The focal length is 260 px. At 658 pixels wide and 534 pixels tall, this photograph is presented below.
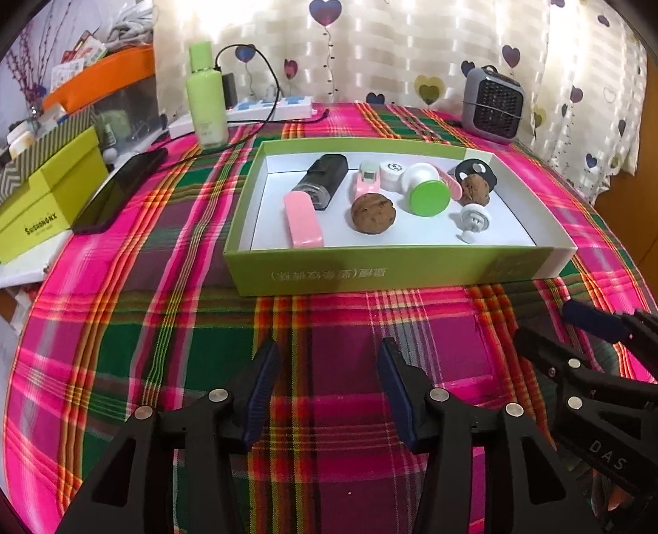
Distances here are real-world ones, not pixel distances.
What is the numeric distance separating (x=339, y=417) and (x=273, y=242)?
116 mm

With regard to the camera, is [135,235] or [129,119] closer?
[135,235]

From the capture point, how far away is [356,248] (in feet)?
0.396

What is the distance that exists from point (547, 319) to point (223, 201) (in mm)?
271

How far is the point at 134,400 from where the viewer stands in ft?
0.322

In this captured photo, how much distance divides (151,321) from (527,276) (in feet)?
0.832

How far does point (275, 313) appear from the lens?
0.138 m

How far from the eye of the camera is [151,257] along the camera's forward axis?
0.168m

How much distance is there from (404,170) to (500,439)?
0.204 metres

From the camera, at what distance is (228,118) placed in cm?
35.5

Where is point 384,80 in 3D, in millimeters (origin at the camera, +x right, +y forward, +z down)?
(117, 442, -398)

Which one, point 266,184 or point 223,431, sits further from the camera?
point 266,184

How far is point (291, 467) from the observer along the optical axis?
8.6cm

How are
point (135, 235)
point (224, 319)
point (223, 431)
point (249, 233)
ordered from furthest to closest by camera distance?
point (135, 235) → point (249, 233) → point (224, 319) → point (223, 431)

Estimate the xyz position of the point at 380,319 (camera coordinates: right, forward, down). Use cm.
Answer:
(2.7, 13.6, 2.8)

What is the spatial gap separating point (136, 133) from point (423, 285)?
1.901 feet

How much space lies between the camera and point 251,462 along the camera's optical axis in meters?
0.086

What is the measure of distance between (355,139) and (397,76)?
0.393 metres

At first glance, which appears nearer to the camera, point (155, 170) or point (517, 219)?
point (517, 219)

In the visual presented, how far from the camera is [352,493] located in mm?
78

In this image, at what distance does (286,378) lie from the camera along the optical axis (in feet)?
0.376

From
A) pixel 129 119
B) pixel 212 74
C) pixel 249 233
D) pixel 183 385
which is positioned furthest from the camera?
pixel 129 119

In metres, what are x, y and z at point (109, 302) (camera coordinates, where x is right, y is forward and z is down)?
(-0.159, 0.139, 0.024)
